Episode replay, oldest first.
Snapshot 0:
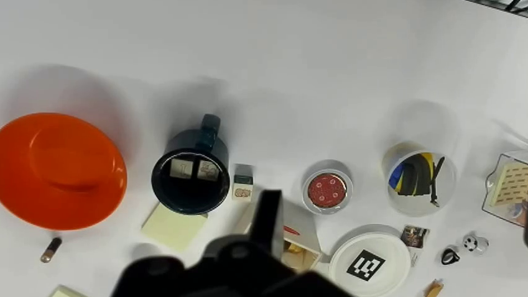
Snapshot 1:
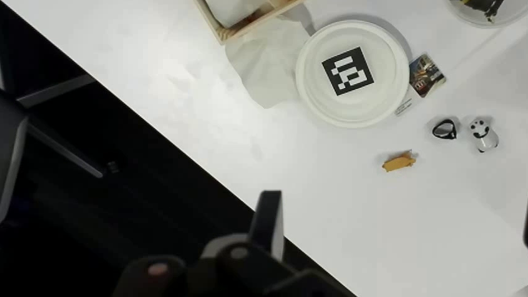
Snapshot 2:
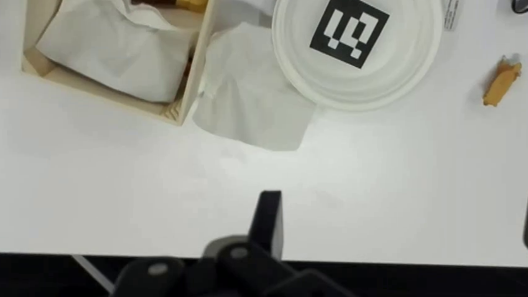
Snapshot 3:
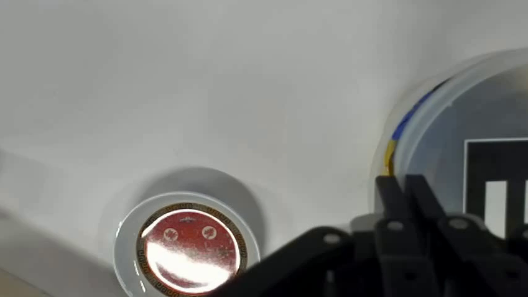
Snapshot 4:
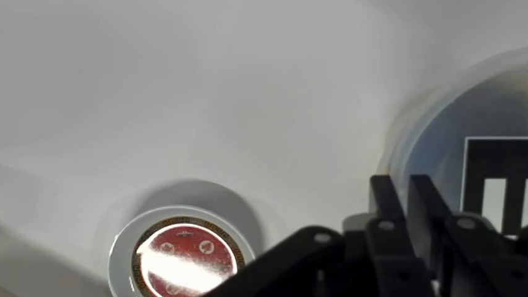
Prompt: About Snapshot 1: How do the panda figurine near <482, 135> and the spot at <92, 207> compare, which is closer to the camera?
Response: The panda figurine near <482, 135>, I think.

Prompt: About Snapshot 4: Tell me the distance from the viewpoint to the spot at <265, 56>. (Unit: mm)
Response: That's 247 mm.

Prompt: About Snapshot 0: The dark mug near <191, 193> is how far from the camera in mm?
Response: It's roughly 682 mm from the lens.

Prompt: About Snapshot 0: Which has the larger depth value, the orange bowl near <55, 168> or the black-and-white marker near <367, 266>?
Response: It would be the black-and-white marker.

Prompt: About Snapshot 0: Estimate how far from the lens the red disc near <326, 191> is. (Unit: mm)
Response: I'd say 750 mm.

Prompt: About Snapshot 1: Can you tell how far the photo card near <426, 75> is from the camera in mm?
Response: I'd say 599 mm.

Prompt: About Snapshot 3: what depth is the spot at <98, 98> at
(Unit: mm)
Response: Approximately 272 mm.

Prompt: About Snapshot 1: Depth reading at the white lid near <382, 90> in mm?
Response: 618 mm, roughly.

